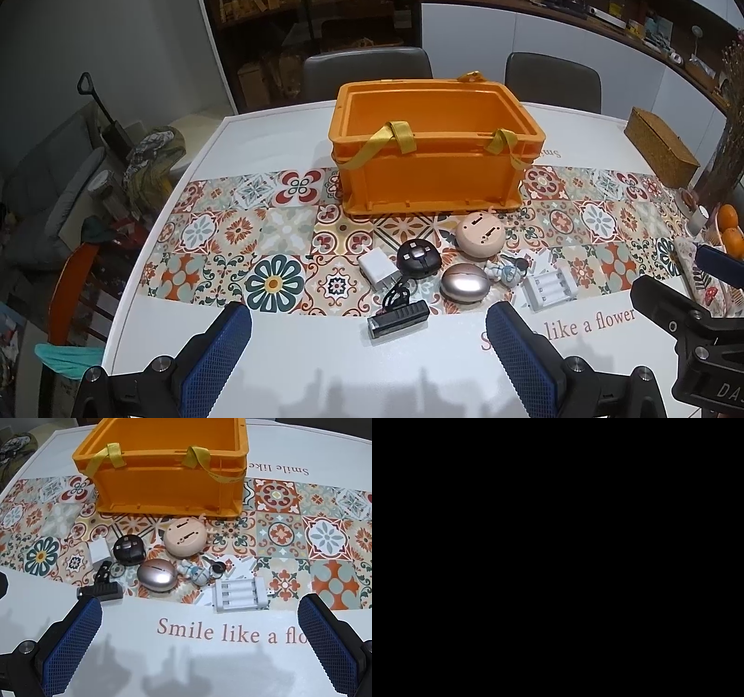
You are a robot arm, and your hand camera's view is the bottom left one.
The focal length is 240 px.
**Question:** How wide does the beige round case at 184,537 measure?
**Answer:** Approximately 2.8 inches.

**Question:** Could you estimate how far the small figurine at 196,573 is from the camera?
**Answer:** It's 13.6 inches away.

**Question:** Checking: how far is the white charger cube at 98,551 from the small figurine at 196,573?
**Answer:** 6.8 inches

